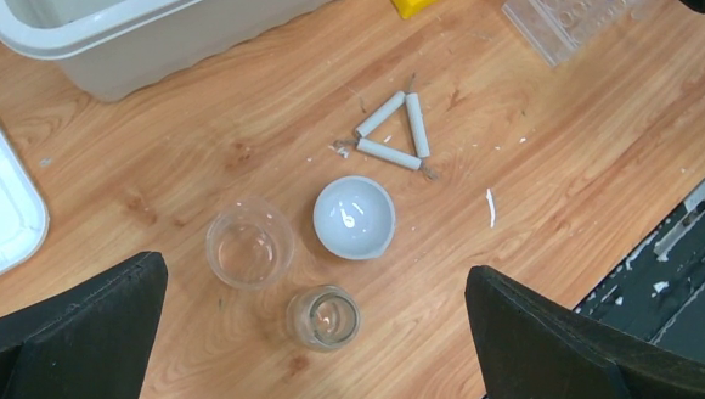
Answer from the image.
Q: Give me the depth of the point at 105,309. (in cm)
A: Roughly 10.5 cm.
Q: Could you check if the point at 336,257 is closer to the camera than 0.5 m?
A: yes
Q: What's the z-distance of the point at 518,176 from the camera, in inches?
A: It's about 18.6 in away.
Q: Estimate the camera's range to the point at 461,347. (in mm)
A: Around 429 mm.
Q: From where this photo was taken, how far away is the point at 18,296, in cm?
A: About 36.0 cm from the camera.
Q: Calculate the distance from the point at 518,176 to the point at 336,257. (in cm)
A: Around 17.9 cm.
